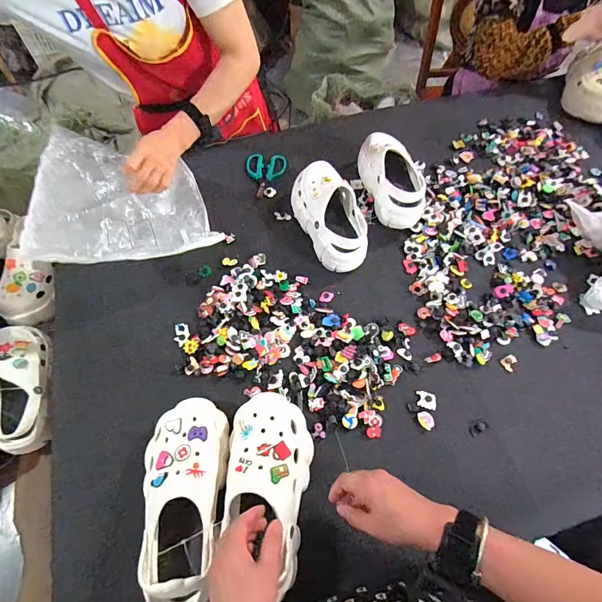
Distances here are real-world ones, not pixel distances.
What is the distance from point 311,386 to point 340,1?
1818 mm

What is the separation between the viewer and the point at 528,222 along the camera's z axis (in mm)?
804

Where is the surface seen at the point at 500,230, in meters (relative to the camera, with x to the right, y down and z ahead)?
(0.426, -0.151, 0.784)

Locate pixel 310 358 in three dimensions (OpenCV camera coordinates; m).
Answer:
(0.017, 0.101, 0.650)

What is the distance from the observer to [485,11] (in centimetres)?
99.2

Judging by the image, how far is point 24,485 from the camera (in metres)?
0.651

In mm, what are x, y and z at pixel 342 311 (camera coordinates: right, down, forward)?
(79, 20, 705)

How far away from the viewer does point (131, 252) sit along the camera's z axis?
0.624m

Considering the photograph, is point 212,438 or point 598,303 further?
point 598,303

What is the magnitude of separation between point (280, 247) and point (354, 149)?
334 mm

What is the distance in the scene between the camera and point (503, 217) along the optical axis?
802 millimetres

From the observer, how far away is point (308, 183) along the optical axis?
0.758 meters

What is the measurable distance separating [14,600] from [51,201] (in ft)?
2.165

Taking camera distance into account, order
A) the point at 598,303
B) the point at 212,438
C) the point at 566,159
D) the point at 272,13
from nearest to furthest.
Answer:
1. the point at 212,438
2. the point at 598,303
3. the point at 566,159
4. the point at 272,13

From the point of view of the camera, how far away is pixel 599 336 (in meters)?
0.681

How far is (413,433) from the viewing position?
0.606 metres

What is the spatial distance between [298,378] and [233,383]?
0.113 meters

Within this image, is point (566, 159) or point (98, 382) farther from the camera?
point (566, 159)

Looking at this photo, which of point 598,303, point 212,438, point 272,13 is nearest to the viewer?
point 212,438

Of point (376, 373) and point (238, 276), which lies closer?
point (376, 373)

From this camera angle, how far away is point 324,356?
643 millimetres

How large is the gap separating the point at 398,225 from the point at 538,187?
1.150 ft

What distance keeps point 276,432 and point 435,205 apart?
1.940 feet
